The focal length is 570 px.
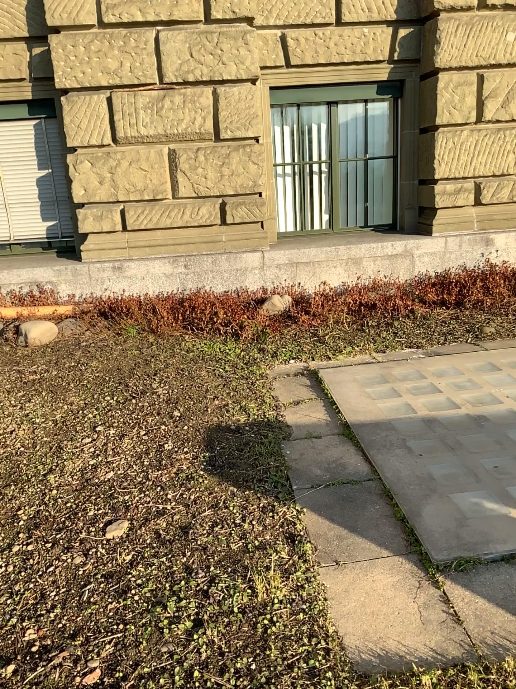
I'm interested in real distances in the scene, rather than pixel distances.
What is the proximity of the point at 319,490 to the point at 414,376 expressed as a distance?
1430 mm

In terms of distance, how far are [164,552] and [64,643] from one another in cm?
48

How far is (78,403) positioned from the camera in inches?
141

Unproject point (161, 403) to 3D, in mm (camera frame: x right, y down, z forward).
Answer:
(-592, 413, 3531)

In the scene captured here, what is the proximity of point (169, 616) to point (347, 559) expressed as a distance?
0.67 m

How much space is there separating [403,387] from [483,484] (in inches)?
44.5

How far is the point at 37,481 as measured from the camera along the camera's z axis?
2688 mm

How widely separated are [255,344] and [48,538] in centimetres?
260

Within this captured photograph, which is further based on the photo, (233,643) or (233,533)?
(233,533)

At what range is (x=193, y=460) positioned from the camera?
284 cm

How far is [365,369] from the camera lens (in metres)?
3.94

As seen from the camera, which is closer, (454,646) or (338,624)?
(454,646)

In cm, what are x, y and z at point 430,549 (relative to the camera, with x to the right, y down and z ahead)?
(63, 77, 208)

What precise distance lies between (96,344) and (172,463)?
87.3 inches

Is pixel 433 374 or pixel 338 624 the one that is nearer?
pixel 338 624

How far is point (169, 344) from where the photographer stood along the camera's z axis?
15.4 feet

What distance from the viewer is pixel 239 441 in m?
3.03

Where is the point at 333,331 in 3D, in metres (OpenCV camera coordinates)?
(0.65, -0.05, 4.84)

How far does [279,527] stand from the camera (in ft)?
7.47

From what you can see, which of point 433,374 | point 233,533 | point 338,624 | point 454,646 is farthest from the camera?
point 433,374

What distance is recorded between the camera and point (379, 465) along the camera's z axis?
2674 mm

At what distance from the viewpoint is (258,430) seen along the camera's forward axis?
3158mm

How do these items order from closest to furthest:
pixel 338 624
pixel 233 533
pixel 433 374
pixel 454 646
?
pixel 454 646, pixel 338 624, pixel 233 533, pixel 433 374
